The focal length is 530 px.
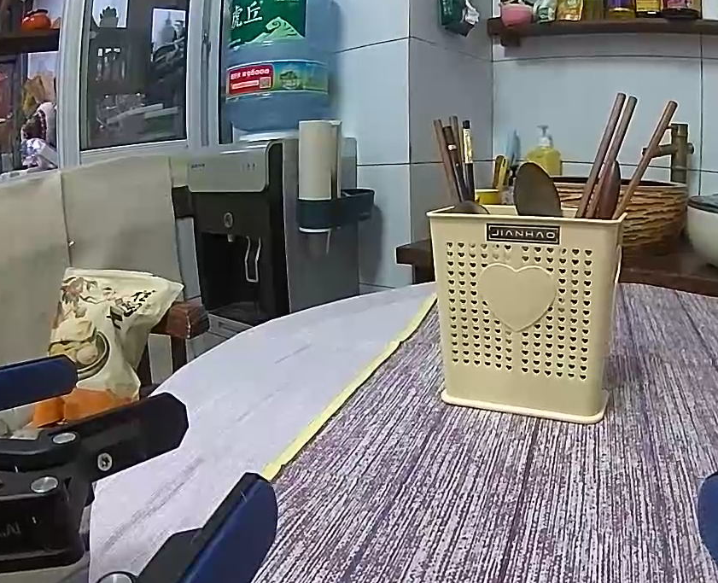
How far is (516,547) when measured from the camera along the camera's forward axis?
0.243 m

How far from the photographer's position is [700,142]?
1061mm

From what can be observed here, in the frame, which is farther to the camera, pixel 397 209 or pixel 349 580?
pixel 397 209

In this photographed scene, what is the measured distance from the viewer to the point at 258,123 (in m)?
1.169

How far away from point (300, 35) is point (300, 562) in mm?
1109

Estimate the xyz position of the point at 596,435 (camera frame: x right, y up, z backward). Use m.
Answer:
(0.168, -0.104, -0.340)

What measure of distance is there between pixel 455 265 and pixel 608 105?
1096 millimetres

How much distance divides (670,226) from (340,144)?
27.35 inches

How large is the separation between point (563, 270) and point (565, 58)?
1167mm

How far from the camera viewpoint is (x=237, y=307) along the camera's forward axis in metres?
1.270

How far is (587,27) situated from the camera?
1127 millimetres

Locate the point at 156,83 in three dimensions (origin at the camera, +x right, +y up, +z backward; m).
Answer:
(-0.561, 0.542, -1.248)

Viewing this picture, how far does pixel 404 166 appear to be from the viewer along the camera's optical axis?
1.184 metres

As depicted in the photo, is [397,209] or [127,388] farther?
[397,209]

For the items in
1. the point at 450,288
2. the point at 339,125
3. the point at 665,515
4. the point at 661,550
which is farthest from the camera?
the point at 339,125

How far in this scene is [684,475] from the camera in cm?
27.2

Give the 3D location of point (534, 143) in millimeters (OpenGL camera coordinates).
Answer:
(471, 417, -1358)

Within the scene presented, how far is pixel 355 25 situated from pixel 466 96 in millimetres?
354

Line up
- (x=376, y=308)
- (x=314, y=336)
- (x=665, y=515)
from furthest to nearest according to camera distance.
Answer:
1. (x=376, y=308)
2. (x=314, y=336)
3. (x=665, y=515)

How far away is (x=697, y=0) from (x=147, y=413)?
132.3cm

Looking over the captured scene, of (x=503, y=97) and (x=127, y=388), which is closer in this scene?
(x=127, y=388)

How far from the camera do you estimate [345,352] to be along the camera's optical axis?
549 mm

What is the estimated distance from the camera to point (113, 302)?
0.711 meters
